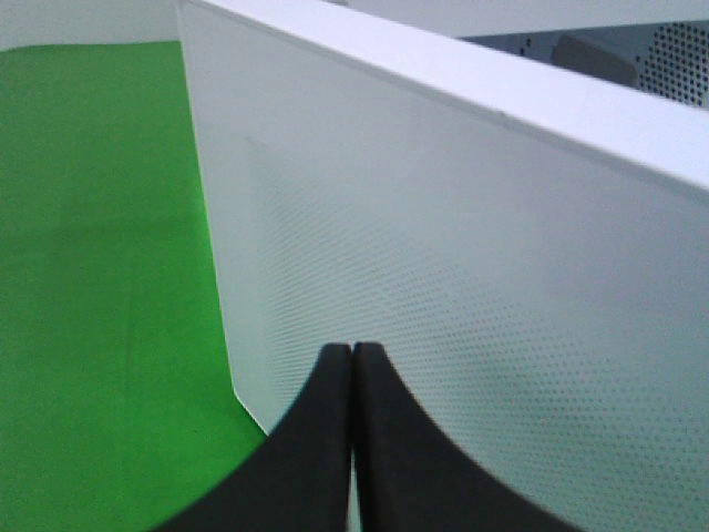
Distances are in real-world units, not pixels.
Q: Please determine how far apart the spot at <331, 286> and the spot at <510, 201> are.
A: 8.7 centimetres.
Q: If I'm looking through this camera, how far away is the spot at <49, 318>?
A: 43.0 centimetres.
Q: Quick one: depth of the spot at <510, 201>?
A: 11.6 centimetres.
